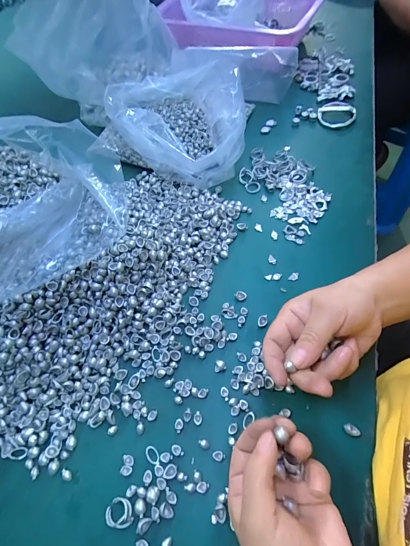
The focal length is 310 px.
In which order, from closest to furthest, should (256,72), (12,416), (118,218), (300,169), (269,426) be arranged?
(269,426), (12,416), (118,218), (300,169), (256,72)

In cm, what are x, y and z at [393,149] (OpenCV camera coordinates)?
(64.9, -42.8, 106.5)

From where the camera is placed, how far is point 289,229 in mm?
400

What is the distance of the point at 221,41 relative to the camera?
21.60 inches

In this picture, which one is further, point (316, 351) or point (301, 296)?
point (301, 296)

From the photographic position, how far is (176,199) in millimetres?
445

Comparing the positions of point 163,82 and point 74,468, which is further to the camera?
point 163,82

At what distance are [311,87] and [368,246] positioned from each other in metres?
0.330

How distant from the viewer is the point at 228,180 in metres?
0.449

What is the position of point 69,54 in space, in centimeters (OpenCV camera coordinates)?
(-22.6, -36.6, 51.7)

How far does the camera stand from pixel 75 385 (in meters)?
0.314

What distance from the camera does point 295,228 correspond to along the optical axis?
0.399 meters

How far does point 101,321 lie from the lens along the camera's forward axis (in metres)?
0.340

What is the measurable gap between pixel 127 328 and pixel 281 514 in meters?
0.222

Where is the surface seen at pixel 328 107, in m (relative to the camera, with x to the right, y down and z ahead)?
(0.200, -0.268, 0.499)

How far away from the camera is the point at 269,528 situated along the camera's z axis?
0.184m

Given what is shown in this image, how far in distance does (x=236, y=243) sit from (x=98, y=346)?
205 millimetres

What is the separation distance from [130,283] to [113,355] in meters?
0.081

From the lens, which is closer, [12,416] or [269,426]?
[269,426]

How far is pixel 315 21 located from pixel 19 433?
0.794 meters

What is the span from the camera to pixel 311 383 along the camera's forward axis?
0.772 ft

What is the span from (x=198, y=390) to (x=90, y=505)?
0.429 feet

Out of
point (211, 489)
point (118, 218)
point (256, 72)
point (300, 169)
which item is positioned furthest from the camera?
point (256, 72)
